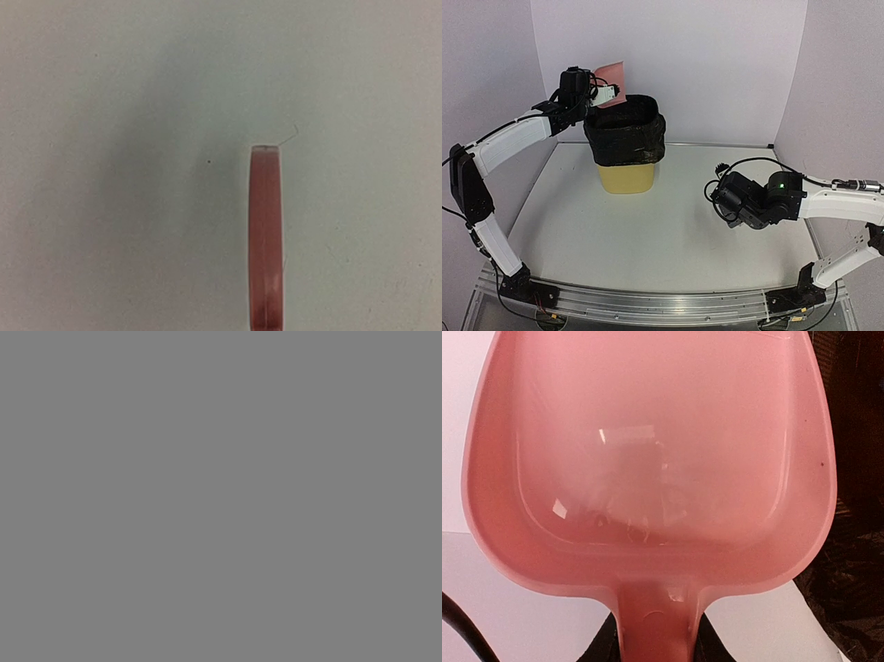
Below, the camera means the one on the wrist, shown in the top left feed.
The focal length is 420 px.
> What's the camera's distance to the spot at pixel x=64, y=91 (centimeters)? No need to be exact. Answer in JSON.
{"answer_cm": 29}
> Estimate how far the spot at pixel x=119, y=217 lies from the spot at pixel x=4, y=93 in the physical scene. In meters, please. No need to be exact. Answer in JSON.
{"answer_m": 0.13}
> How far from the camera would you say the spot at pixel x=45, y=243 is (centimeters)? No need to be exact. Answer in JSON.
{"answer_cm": 26}
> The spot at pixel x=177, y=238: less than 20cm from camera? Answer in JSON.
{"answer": false}
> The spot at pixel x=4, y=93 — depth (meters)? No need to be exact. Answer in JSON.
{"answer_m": 0.28}
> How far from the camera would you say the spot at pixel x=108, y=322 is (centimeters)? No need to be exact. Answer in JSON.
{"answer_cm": 26}
